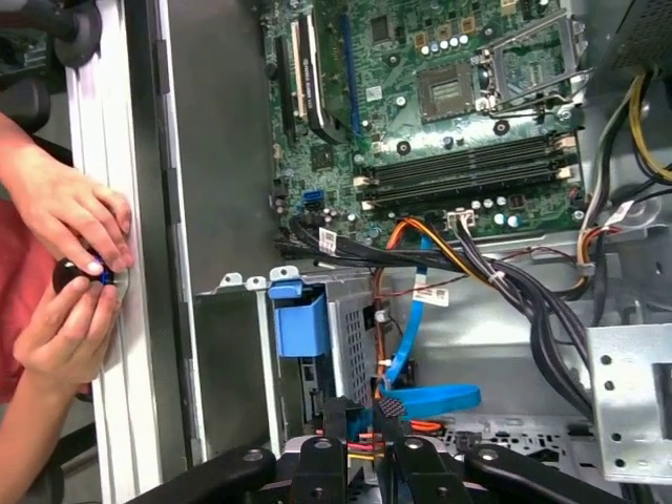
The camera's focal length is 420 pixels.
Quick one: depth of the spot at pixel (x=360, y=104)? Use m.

0.355 meters.

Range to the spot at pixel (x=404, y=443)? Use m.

0.115 meters.

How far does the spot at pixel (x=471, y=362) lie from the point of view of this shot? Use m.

0.335 meters.

